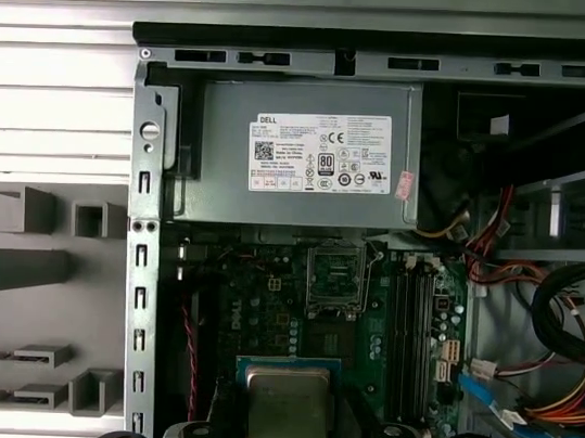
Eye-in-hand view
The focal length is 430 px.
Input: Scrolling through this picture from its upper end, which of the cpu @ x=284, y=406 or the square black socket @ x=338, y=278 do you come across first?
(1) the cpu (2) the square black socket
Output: 2
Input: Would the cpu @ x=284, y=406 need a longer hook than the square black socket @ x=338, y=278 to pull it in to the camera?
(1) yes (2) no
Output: 2
